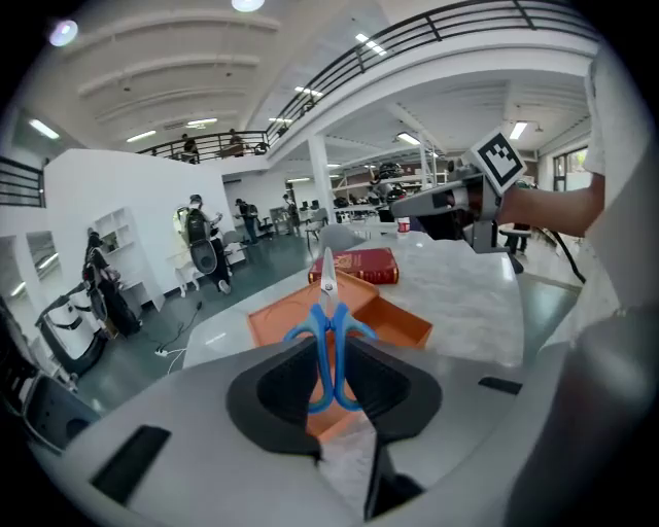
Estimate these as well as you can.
> Depth comparison between the box at <397, 320> and the spot at pixel <234, 296>: which is farther?
the spot at pixel <234, 296>
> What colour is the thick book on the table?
The thick book is dark red.
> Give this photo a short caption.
A gripper holds blue-handled scissors over an open orange box on a table in a large workshop.
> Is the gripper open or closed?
Closed on the scissors.
